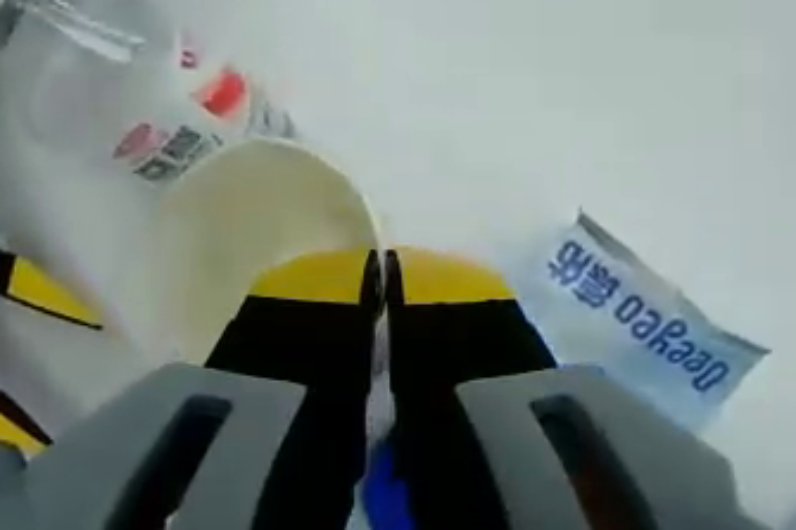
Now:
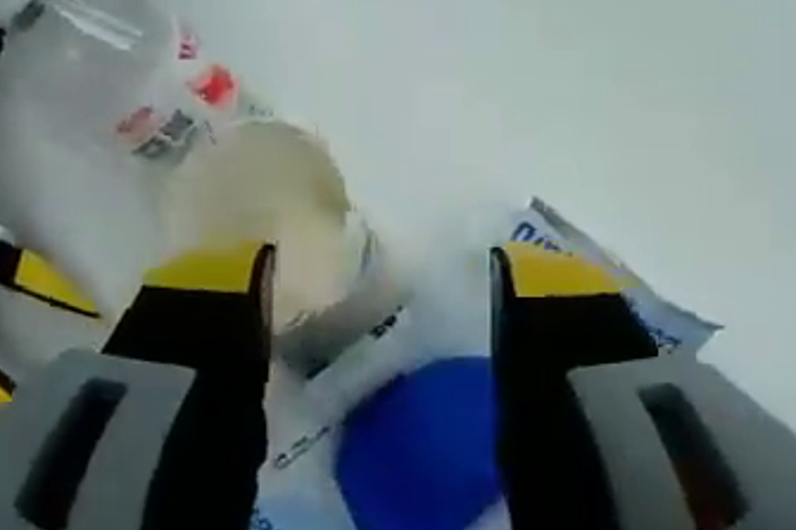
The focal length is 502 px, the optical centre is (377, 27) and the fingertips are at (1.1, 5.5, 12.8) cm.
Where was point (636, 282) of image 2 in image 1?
[688, 306]
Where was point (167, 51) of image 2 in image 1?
[168, 59]
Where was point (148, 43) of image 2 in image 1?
[146, 51]
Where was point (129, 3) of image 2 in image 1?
out of view
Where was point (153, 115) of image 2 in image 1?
[153, 133]
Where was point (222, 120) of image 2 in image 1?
[231, 132]
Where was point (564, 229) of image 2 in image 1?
[612, 248]
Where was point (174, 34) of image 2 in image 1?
[175, 41]
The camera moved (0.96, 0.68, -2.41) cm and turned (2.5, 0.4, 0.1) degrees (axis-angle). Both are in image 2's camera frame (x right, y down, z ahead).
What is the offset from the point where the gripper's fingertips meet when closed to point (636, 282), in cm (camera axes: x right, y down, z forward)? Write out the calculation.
Match in image 1: (688, 306)
Lens distortion: too large to triangulate
Estimated depth ≈ 15.3 cm
Right of the camera ≈ 9.8 cm
Down from the camera ≈ 9.6 cm
From the fingertips = (right, down, depth) − fingertips = (9.8, 9.6, 15.3) − (1.1, 5.5, 12.8) = (8.7, 4.1, 2.5) cm
Between the fingers? no
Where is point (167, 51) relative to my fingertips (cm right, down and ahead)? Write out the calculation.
Match in image 1: (168, 59)
Lens distortion: small
Without the rotation = (168, 59) rotated by (-2.5, -0.4, -0.1) degrees = (163, 82)
Parallax in y = 82 − 51 = 31 px
Pixels from centre = 82 − 27 = 55 px
Depth = (focal length × move down − pixels from centre × move ahead) ÷ parallax = (502 × 0.68 − 55 × (-2.41)) ÷ 31 = (341.36 − (-132.55)) ÷ 31 = 473.91 ÷ 31 = 15.3 cm
Right of the camera ≈ -6.8 cm
Down from the camera ≈ 0.8 cm
From the fingertips = (right, down, depth) − fingertips = (-6.8, 0.8, 15.3) − (1.1, 5.5, 12.8) = (-7.9, -4.7, 2.5) cm
Between the fingers? no
